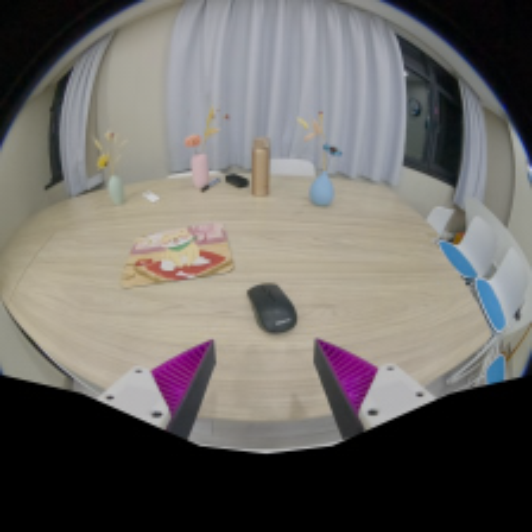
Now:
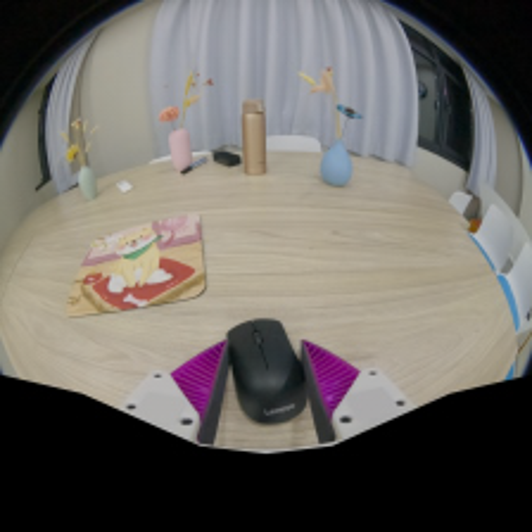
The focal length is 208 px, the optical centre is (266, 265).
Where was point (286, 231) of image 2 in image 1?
[283, 237]
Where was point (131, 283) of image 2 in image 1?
[180, 265]
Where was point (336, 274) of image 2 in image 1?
[314, 263]
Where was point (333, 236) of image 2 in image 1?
[314, 241]
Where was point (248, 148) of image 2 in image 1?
[255, 175]
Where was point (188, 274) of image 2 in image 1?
[221, 259]
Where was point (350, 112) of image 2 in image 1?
[333, 151]
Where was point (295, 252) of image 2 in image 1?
[289, 250]
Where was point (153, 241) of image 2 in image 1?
[191, 239]
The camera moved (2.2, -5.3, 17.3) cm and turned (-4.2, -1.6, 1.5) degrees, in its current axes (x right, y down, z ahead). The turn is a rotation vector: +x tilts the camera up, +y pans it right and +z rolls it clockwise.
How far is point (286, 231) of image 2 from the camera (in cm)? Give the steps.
Same point in image 1: (283, 237)
Lens distortion: small
Corrected for the turn = (283, 237) rotated by (4.2, 1.6, -1.5) degrees = (288, 221)
Parallax in y = 221 - 231 = -10 px
Pixels from centre = 221 - 265 = -44 px
Depth = (focal length × move down - pixels from centre × move ahead) / parallax = (208 × (-5.3) - (-44) × 17.3) / (-10) = (-1102.4 - (-761.2)) / (-10) = -341.2 / (-10) = 34.1 cm
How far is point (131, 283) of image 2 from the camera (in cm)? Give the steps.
Same point in image 1: (180, 265)
Lens distortion: too large to triangulate
Estimated depth ≈ 25.4 cm
